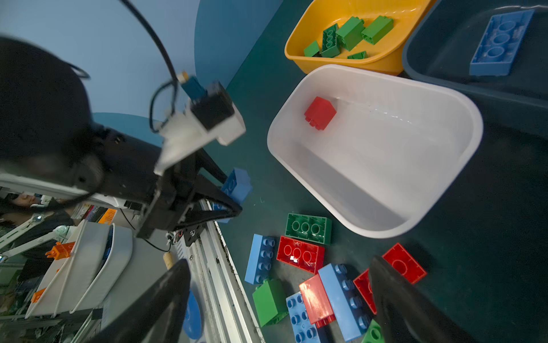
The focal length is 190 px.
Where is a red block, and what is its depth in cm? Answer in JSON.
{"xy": [320, 112], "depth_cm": 32.6}
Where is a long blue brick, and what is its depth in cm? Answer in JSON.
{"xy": [261, 254], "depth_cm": 29.0}
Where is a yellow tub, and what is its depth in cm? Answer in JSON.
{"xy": [326, 12], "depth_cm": 41.7}
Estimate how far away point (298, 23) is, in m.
0.405
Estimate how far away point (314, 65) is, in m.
0.358
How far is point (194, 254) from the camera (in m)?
0.435
